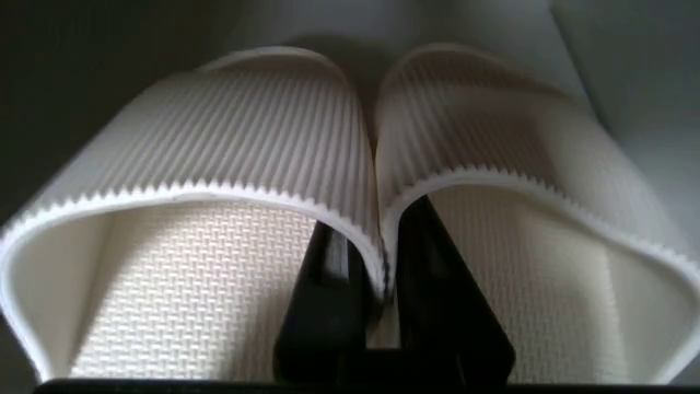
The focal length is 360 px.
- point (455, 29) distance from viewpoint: 27.6cm
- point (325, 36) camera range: 26.6cm
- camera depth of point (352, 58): 27.6cm
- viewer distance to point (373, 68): 27.9cm
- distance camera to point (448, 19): 27.4cm
